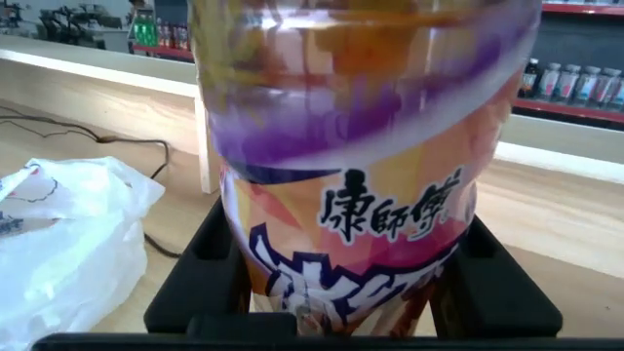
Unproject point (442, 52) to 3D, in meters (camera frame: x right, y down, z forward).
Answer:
(0.021, -0.019, 0.049)

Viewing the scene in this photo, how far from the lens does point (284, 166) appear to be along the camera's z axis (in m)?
0.060

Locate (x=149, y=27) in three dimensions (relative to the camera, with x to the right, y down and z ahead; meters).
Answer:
(-1.085, -1.004, 2.146)

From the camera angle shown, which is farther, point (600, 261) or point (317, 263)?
point (600, 261)

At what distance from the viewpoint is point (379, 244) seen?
0.216 feet

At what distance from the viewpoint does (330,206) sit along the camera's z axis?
6.2 cm

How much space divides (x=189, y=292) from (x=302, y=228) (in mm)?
30

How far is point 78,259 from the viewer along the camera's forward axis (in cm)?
22.3

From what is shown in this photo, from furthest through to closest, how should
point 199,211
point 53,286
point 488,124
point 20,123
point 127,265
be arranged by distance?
point 20,123, point 199,211, point 127,265, point 53,286, point 488,124

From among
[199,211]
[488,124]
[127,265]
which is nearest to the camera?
[488,124]

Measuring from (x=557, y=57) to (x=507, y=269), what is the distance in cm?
196.3

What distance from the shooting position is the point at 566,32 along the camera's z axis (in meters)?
1.488

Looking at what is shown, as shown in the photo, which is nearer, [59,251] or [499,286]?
[499,286]

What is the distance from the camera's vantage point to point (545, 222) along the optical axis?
1.199 ft

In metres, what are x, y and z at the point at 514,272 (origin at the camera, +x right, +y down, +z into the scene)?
(0.049, 0.023, 0.076)

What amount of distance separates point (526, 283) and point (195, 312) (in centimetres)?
7.4

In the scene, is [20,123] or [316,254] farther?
[20,123]

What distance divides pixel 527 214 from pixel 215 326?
413 millimetres

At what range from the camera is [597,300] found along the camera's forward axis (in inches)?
12.96

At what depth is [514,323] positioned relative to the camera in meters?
0.064

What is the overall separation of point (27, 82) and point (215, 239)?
947 millimetres

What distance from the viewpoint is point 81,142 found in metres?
0.608

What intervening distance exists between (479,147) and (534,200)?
14.69 inches
